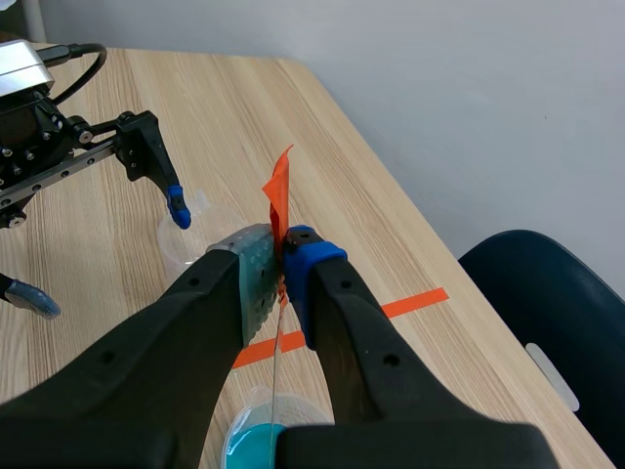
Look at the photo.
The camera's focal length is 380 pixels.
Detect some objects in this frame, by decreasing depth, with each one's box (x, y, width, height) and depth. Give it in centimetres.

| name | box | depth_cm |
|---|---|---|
| dark blue chair | [459, 231, 166, 236] | 56.8 |
| orange tape strip | [232, 287, 217, 81] | 44.0 |
| clear plastic cup | [221, 386, 111, 83] | 39.0 |
| blue liquid | [226, 423, 60, 46] | 34.3 |

